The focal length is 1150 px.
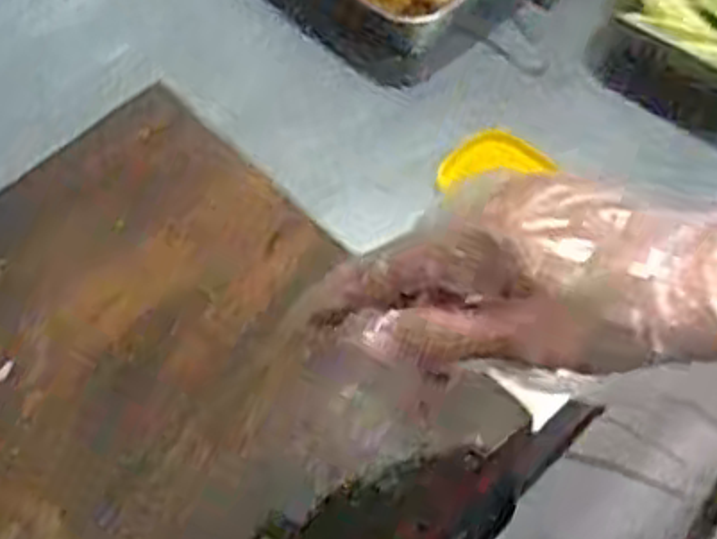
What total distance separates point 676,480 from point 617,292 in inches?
41.58

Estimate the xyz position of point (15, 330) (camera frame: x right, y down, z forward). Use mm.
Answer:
(-180, 32, 601)

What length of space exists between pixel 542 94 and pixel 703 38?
0.103m

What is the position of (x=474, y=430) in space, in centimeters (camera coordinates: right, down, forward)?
(5.5, 7.6, 54.8)

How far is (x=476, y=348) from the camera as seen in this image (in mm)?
395

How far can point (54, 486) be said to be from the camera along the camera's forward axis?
0.568 metres

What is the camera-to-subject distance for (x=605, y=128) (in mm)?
718

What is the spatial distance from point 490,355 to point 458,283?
2.7 cm

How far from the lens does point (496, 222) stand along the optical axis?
0.386 m

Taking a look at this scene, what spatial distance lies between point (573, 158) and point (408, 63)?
4.79 inches

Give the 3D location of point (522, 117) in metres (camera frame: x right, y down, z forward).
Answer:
(0.104, -0.096, 0.727)

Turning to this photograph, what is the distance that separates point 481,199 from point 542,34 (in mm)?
349

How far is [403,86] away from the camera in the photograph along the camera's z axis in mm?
752

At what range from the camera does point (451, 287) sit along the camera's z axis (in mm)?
397

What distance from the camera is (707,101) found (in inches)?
27.17

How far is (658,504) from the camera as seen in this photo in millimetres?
1386

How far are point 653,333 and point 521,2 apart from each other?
0.387 meters

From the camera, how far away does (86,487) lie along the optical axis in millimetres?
569
